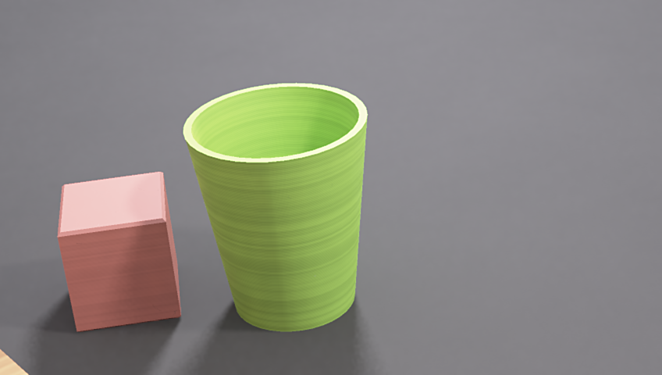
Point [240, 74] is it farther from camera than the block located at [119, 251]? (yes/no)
yes
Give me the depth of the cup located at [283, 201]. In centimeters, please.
49 cm
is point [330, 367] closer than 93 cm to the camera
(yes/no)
yes
